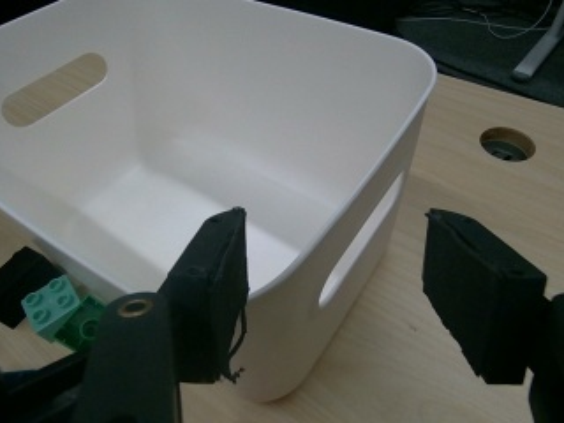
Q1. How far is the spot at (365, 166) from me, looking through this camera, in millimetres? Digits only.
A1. 268

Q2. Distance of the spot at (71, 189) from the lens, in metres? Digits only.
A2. 0.324

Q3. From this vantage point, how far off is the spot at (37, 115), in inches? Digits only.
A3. 17.8

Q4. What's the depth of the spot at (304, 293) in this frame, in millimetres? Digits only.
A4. 126

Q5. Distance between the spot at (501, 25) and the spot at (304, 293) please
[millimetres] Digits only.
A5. 2065

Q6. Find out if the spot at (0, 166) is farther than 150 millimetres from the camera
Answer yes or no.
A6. Yes.

